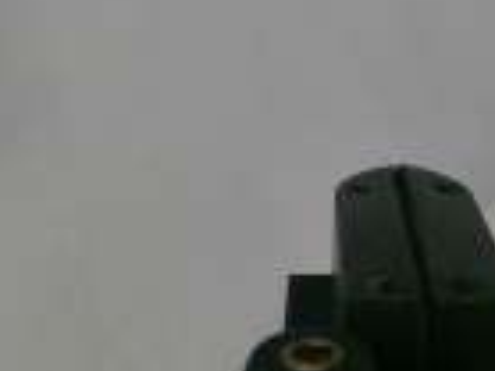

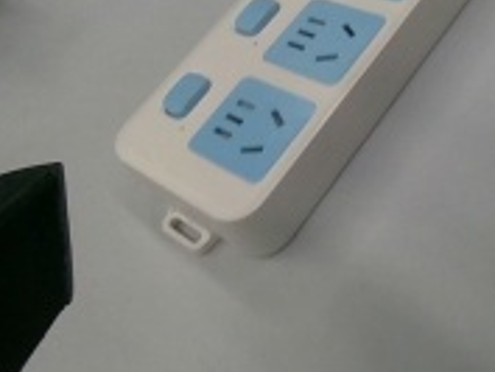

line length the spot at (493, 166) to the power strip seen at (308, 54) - 2.9 in
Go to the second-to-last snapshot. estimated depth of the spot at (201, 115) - 8.3 in
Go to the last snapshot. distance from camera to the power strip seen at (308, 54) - 8.3 in
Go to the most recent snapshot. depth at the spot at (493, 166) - 7.6 in
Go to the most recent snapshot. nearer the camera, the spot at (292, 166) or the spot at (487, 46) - The spot at (292, 166)
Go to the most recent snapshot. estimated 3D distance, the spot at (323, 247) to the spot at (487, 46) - 3.9 in
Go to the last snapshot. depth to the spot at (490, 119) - 8.0 in
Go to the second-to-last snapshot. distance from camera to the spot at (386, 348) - 3.0 in
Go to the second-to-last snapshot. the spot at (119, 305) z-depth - 7.8 in
